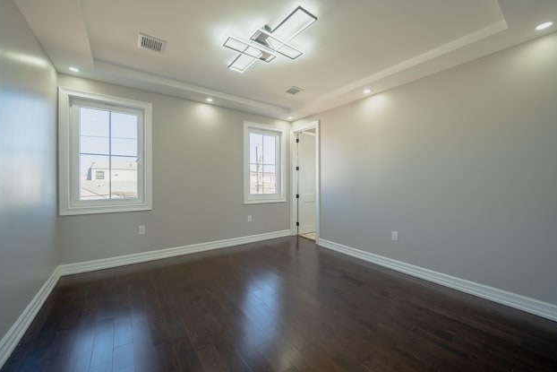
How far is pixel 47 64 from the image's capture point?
7.98 ft

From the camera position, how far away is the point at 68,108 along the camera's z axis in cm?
286

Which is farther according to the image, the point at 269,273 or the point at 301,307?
the point at 269,273

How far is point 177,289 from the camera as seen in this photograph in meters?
2.57

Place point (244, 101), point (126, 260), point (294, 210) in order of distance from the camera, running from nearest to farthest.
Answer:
1. point (126, 260)
2. point (244, 101)
3. point (294, 210)

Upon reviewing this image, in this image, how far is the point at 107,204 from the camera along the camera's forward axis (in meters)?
3.15

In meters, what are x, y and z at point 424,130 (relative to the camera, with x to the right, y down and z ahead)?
(1.88, -0.72, 2.94)

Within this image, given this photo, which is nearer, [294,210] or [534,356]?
[534,356]

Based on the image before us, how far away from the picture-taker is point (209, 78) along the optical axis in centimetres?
325

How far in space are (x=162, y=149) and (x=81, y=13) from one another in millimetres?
1862

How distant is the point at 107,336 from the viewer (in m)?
1.78

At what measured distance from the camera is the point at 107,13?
6.58ft

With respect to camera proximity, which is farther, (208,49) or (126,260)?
(126,260)

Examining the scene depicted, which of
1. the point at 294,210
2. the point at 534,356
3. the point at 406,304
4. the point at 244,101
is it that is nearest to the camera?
the point at 534,356

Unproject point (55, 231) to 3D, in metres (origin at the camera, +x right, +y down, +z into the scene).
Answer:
(-2.71, 0.55, 2.75)

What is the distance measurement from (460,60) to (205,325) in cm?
374

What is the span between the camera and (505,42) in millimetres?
2217

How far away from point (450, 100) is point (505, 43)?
63 cm

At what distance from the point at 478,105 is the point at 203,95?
3578 mm

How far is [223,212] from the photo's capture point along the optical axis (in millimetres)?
4156

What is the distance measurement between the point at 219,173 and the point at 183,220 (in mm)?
1022

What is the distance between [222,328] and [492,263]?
9.14 ft

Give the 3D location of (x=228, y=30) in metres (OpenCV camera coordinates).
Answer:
(-0.49, -1.53, 2.22)
